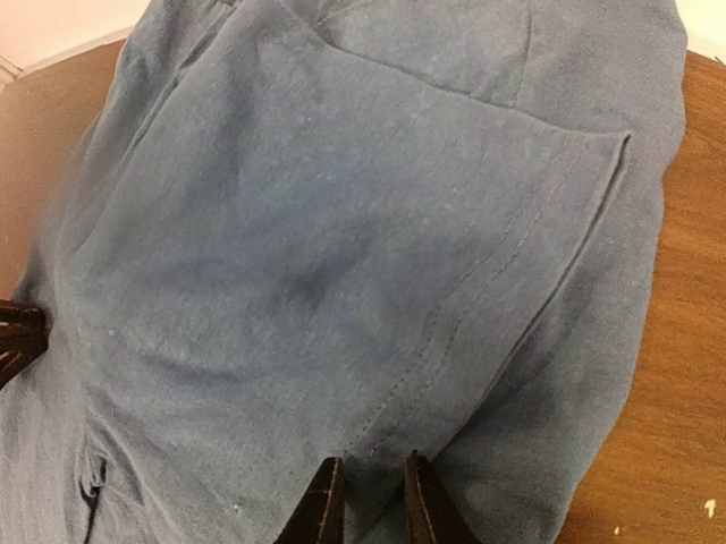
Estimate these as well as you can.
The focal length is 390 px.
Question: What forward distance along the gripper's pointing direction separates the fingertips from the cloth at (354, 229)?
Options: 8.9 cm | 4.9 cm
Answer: 4.9 cm

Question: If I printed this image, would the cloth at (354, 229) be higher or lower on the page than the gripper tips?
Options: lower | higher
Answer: higher

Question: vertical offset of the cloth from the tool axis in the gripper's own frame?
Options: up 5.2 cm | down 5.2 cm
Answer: up 5.2 cm

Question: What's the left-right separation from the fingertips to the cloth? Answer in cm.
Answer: Left 0.6 cm

